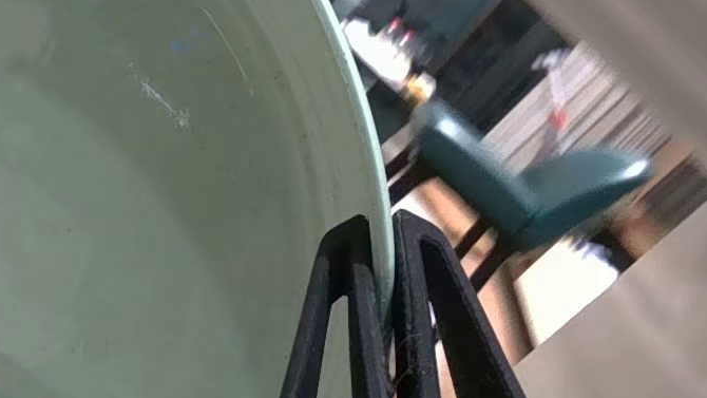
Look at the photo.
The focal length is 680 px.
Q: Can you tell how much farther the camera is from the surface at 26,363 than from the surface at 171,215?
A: 0.029 m
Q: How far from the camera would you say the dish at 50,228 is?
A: 0.190 m
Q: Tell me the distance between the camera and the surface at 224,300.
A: 0.173 m
